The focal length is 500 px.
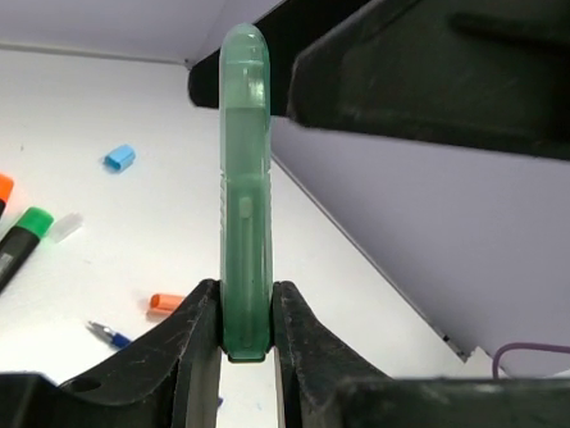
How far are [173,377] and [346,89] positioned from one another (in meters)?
0.056

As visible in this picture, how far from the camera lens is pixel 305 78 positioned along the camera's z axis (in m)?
0.092

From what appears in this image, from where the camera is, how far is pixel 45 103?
61.9 centimetres

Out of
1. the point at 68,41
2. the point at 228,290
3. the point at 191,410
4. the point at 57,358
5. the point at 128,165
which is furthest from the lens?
the point at 68,41

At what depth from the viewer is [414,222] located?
2.630ft

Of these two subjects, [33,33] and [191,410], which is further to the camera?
[33,33]

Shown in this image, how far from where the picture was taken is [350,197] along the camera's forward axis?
2.806 ft

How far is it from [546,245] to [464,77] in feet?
2.282

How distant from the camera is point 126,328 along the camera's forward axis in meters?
0.447

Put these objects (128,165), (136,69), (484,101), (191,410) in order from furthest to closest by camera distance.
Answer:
(136,69) → (128,165) → (484,101) → (191,410)

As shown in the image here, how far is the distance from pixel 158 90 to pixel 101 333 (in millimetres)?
490

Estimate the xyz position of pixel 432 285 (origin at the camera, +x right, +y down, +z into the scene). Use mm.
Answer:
(234, 114, 802)

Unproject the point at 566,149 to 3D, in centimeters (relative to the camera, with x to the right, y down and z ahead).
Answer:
(5.7, -1.3, 10.3)

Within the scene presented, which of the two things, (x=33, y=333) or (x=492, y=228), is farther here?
(x=492, y=228)

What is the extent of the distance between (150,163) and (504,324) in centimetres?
56.3

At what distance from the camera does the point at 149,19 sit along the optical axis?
2.746ft

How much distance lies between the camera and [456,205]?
762 mm

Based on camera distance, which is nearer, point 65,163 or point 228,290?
point 228,290

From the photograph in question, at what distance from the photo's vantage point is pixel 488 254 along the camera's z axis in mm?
748

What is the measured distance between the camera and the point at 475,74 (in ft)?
0.315

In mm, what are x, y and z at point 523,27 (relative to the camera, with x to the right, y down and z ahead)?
(45, -35, 96)

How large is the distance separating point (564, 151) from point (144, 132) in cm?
65.3

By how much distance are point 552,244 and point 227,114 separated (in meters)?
0.697
